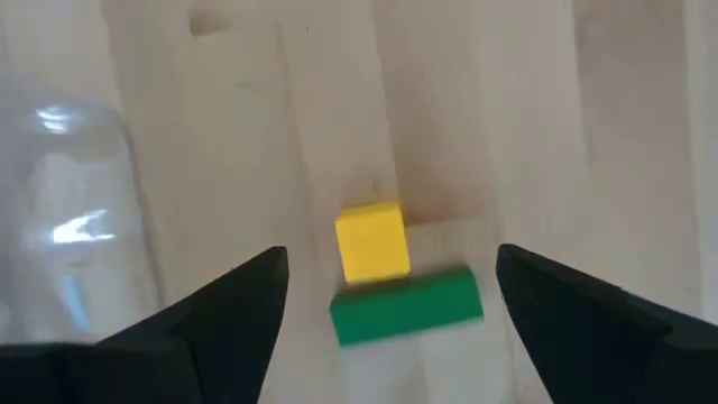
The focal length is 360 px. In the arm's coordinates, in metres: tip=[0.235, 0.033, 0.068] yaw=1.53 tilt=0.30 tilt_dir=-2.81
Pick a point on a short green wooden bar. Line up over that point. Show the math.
Short green wooden bar: pixel (406, 305)
Spot straight below the gripper: (394, 234)
Error right in the image ≈ 0.006 m
Error up in the image ≈ -0.035 m
Image right, in the arm's axes = (cos(yaw), sin(yaw)) = (cos(1.53), sin(1.53)) = (0.041, 0.999)
Image up, in the arm's axes = (-sin(yaw), cos(yaw)) = (-0.999, 0.041)
Move = error right * image right + error up * image up = 0.006 * (0.041, 0.999) + (-0.035) * (-0.999, 0.041) = (0.035, 0.005) m
Target = tip + move = (0.235, 0.033) + (0.035, 0.005) = (0.270, 0.038) m
Length of the move = sqrt(0.035^2 + 0.005^2) = 0.035 m
Already lined up (within 0.02 m)? 0.035 >= 0.02, so no
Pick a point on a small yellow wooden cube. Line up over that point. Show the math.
Small yellow wooden cube: pixel (371, 240)
Spot straight below the gripper: (394, 234)
Error right in the image ≈ -0.009 m
Error up in the image ≈ -0.002 m
Image right, in the arm's axes = (cos(yaw), sin(yaw)) = (cos(1.53), sin(1.53)) = (0.041, 0.999)
Image up, in the arm's axes = (-sin(yaw), cos(yaw)) = (-0.999, 0.041)
Move = error right * image right + error up * image up = -0.009 * (0.041, 0.999) + (-0.002) * (-0.999, 0.041) = (0.002, -0.009) m
Target = tip + move = (0.235, 0.033) + (0.002, -0.009) = (0.237, 0.024) m
Length of the move = sqrt(0.002^2 + (-0.009)^2) = 0.009 m
Already lined up (within 0.02 m)? 0.009 < 0.02, so yes
